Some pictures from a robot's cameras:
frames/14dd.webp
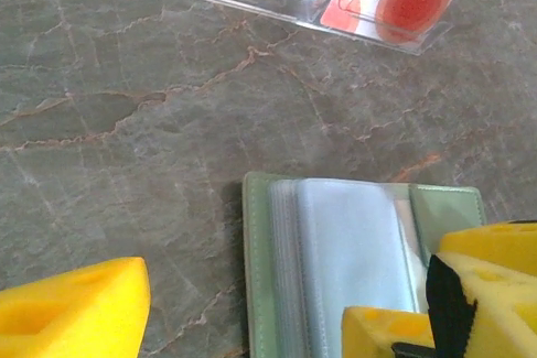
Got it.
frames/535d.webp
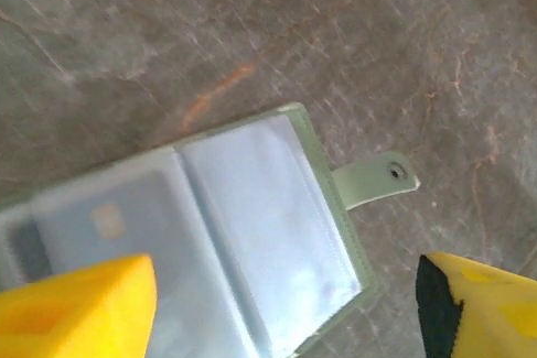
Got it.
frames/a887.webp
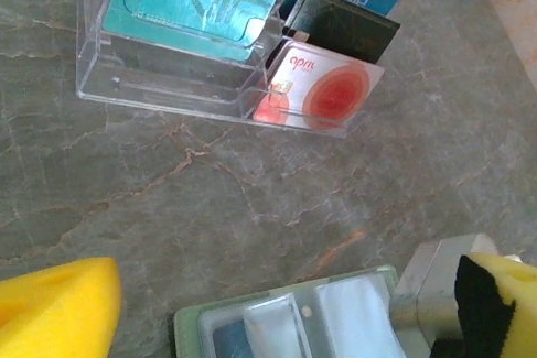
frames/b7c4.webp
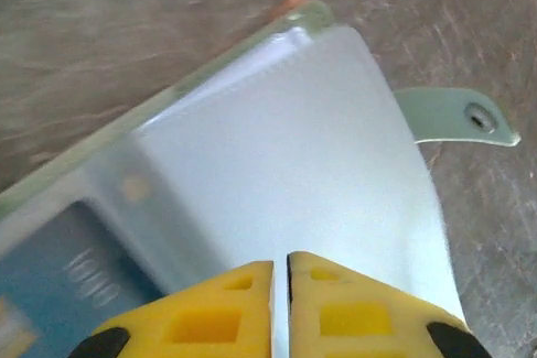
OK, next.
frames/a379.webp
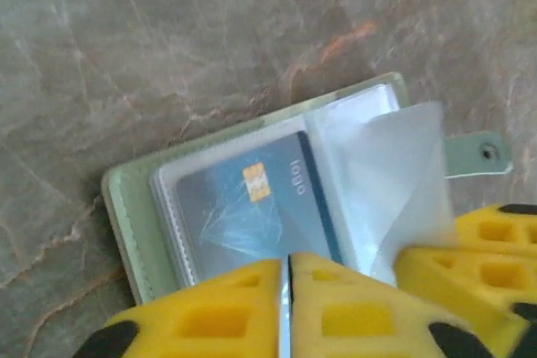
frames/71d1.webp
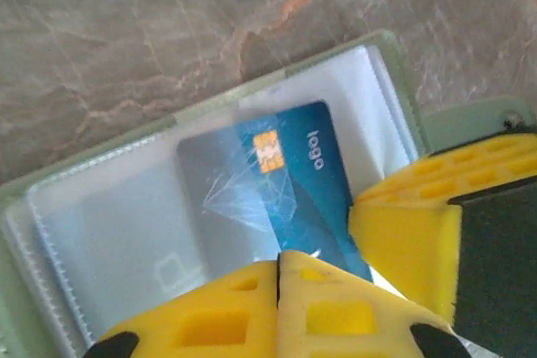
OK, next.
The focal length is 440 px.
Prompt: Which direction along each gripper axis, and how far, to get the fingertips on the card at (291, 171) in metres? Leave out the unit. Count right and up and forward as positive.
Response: (+0.002, +0.001, +0.040)

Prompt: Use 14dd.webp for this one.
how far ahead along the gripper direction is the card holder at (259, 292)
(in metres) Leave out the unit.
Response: 0.054

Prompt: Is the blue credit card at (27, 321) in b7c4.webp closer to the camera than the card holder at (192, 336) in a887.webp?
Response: Yes

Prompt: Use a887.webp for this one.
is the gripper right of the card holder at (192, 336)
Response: Yes

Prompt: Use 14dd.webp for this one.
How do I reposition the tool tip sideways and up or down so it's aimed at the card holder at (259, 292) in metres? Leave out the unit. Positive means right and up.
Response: (-0.010, -0.065)

